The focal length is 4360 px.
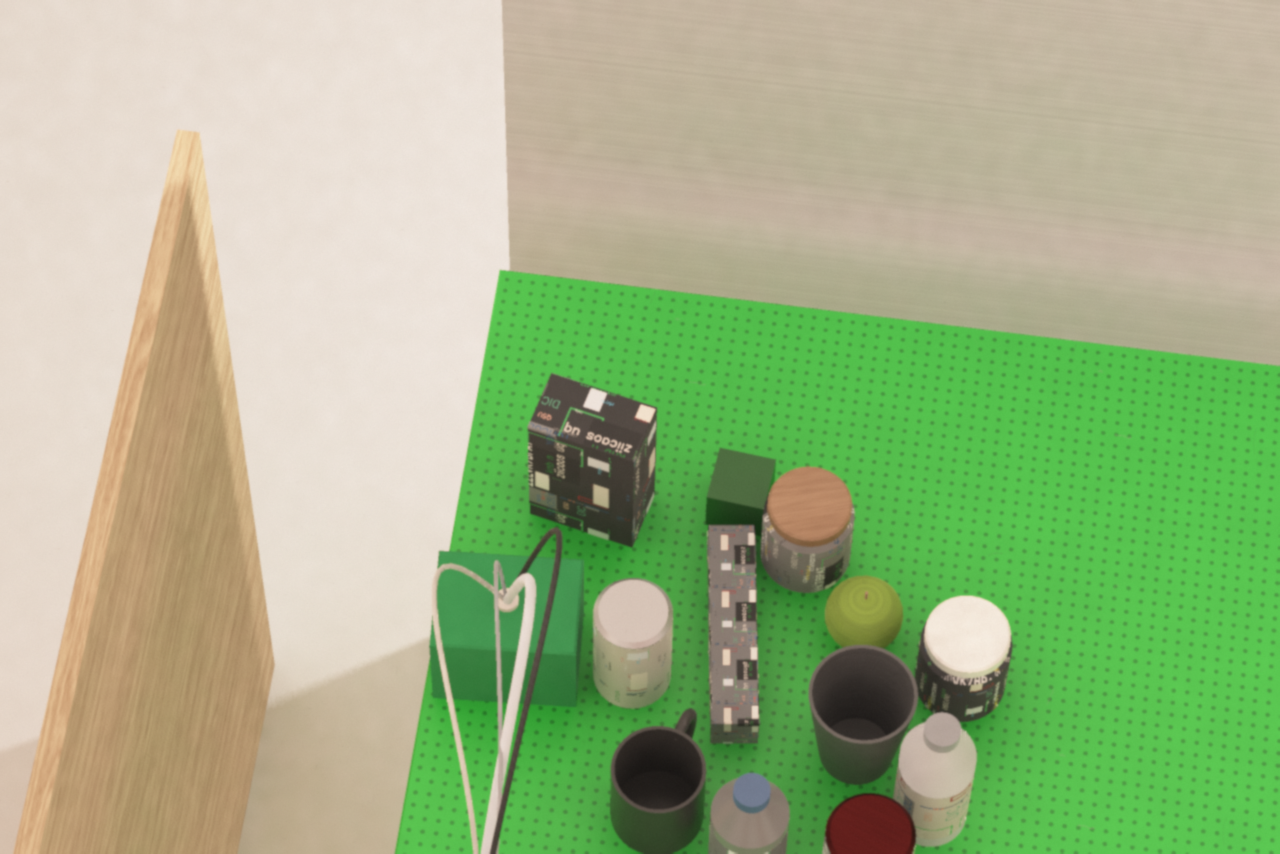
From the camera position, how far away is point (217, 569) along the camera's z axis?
13.852 ft

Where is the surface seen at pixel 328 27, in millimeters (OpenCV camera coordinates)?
(-366, -470, 5127)

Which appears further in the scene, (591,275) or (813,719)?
(591,275)

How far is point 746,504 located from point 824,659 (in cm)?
19.7

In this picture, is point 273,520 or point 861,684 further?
point 273,520

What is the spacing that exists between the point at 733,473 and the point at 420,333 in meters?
1.223

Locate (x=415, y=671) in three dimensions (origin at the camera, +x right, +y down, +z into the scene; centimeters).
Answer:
(-24.3, 26.4, 471.7)

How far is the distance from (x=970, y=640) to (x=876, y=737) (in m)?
0.128

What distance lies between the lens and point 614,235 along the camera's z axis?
4044mm

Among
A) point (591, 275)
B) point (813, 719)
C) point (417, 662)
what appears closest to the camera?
point (813, 719)

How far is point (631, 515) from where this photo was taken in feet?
12.218

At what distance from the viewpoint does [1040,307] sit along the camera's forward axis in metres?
4.051

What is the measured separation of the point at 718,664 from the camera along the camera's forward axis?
3678 millimetres

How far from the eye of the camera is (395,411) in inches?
191.92

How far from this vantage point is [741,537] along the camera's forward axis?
373.7cm

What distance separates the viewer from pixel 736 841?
3.529 meters

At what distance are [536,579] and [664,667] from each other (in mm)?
131
